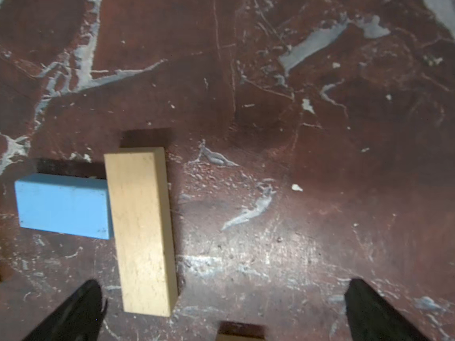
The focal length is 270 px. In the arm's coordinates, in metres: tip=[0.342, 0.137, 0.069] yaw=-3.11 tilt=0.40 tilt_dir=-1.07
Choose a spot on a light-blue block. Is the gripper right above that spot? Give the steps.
Light-blue block: pixel (63, 204)
Spot straight below the gripper: (243, 225)
Error right in the image ≈ -0.103 m
Error up in the image ≈ 0.008 m
Image right, in the arm's axes = (cos(yaw), sin(yaw)) = (cos(-3.11), sin(-3.11)) = (-1.000, -0.032)
Image up, in the arm's axes = (-sin(yaw), cos(yaw)) = (0.032, -1.000)
Move = error right × image right + error up × image up = -0.103 × (-1.000, -0.032) + 0.008 × (0.032, -1.000) = (0.103, -0.005) m
New position = tip + move = (0.342, 0.137) + (0.103, -0.005) = (0.445, 0.132) m
Distance to move = √(0.103² + (-0.005)²) = 0.103 m
Lined up (within 0.02 m)? 0.103 ≥ 0.02, so no
